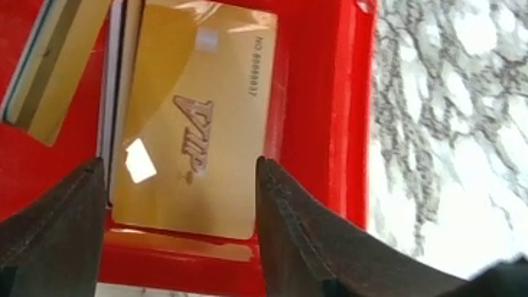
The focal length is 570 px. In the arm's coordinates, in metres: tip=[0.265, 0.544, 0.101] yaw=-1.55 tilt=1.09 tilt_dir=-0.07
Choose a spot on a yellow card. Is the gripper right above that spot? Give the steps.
Yellow card: pixel (194, 130)
Spot straight below the gripper: (155, 188)
Error right in the picture: about 0.014 m
Error up in the picture: about 0.022 m
Picture right, in the arm's axes = (cos(yaw), sin(yaw)) = (cos(-1.55), sin(-1.55)) = (0.021, -1.000)
Picture up, in the arm's axes = (-sin(yaw), cos(yaw)) = (1.000, 0.021)
Move = error right * picture right + error up * picture up = 0.014 * (0.021, -1.000) + 0.022 * (1.000, 0.021) = (0.022, -0.014) m
New position = tip + move = (0.265, 0.544) + (0.022, -0.014) = (0.287, 0.530) m
Length of the move = sqrt(0.022^2 + (-0.014)^2) = 0.026 m
Lined up (within 0.02 m)? 0.026 >= 0.02, so no
